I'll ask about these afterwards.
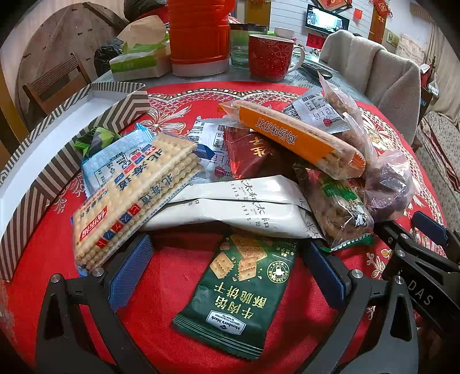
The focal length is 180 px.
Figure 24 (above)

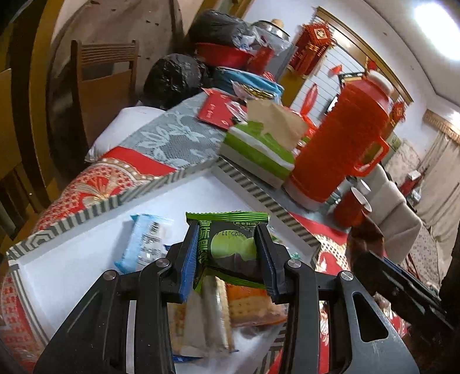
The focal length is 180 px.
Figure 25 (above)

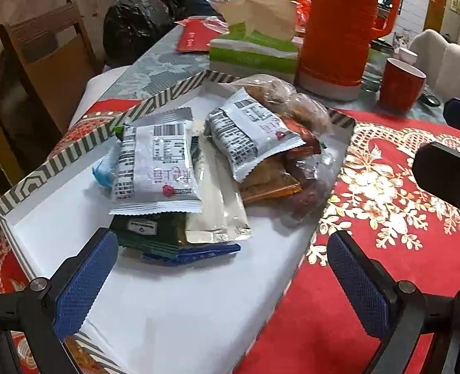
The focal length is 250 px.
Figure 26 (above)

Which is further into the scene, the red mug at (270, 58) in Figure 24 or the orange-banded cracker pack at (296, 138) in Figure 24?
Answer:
the red mug
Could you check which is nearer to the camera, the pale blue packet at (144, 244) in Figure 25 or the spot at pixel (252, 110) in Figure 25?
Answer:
the pale blue packet at (144, 244) in Figure 25
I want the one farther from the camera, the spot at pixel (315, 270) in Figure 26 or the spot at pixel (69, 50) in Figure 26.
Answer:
the spot at pixel (69, 50) in Figure 26
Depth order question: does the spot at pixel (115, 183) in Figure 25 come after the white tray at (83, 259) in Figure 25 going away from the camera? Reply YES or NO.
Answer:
YES
